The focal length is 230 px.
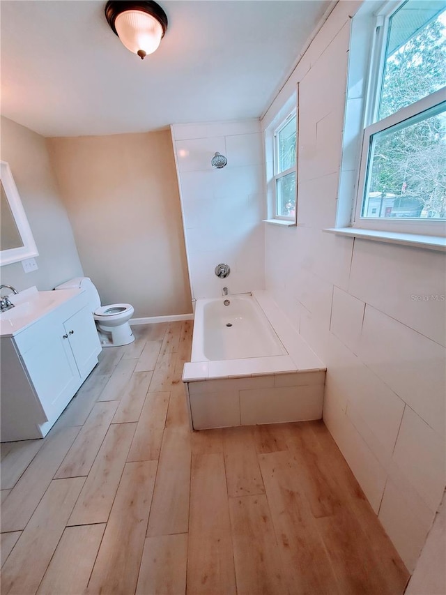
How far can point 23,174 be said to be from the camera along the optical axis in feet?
7.11

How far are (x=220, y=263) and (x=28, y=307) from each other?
6.27 feet

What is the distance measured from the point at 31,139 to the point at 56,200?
1.87 feet

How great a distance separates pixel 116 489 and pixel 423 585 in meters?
1.31

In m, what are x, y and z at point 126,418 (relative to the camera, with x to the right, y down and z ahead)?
(-0.72, 0.89, 1.69)

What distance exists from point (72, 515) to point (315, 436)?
1.39m

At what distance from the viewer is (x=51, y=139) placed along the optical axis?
98.5 inches

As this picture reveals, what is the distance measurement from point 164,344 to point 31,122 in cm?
248

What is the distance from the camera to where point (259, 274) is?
293cm

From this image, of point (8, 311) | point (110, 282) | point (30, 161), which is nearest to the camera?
point (8, 311)

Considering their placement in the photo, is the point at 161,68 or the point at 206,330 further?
the point at 206,330

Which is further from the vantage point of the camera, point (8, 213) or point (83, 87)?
point (8, 213)

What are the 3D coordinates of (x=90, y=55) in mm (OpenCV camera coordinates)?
(-755, -1375, 1297)

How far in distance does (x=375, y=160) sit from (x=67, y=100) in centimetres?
223

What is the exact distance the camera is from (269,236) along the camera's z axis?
8.37 feet

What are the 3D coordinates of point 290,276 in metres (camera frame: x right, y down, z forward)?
(0.58, -0.18, 1.96)

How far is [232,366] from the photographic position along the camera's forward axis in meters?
1.54

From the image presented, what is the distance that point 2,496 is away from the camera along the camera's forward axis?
1227 millimetres

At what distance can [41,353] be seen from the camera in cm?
154

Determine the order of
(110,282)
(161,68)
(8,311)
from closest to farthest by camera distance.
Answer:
1. (161,68)
2. (8,311)
3. (110,282)

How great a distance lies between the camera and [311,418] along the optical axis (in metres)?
1.58

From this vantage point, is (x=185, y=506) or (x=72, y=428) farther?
(x=72, y=428)

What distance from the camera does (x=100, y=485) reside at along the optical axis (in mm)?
1257
